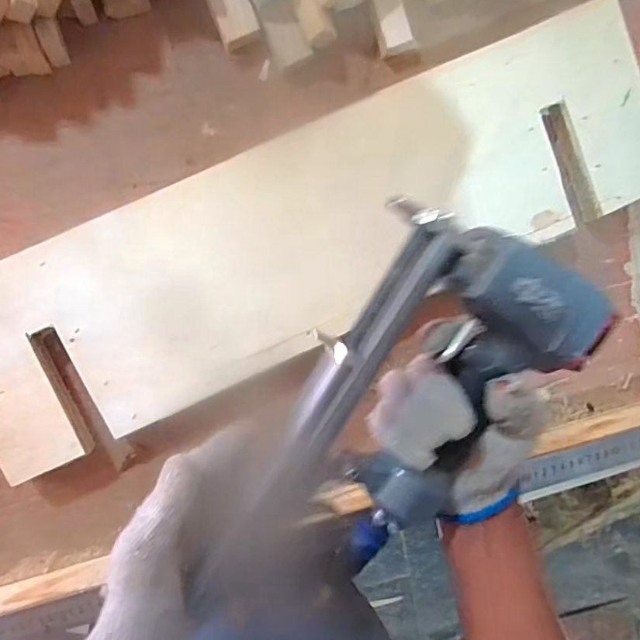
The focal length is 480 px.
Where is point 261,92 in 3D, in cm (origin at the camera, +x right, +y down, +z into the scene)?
(-6.5, -22.2, 49.7)

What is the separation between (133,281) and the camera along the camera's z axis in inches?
17.77

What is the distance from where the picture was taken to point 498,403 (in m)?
0.31

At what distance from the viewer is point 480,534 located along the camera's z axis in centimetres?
36.9

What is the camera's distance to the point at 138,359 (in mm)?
453

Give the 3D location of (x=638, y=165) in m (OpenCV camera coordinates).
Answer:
(0.320, -0.152, 0.547)

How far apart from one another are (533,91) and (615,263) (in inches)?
8.26

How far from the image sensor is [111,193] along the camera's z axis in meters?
0.47

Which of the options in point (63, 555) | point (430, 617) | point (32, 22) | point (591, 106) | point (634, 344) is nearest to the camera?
point (430, 617)

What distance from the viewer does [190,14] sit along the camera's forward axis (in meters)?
0.48

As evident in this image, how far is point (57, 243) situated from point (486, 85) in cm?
44.5

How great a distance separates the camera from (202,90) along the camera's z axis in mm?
493

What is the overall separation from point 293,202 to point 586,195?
12.37 inches

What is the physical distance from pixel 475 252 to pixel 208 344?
274 millimetres

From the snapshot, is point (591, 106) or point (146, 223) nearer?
point (146, 223)

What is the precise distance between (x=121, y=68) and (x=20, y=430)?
0.37 metres

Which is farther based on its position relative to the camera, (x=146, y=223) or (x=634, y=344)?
(x=634, y=344)

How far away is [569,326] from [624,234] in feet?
1.13

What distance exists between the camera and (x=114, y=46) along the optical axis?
1.556 feet

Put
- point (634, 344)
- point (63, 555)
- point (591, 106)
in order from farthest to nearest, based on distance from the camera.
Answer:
point (634, 344), point (591, 106), point (63, 555)

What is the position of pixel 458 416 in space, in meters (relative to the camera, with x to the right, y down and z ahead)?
(0.087, 0.066, 0.316)

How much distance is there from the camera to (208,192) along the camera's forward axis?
1.538 ft
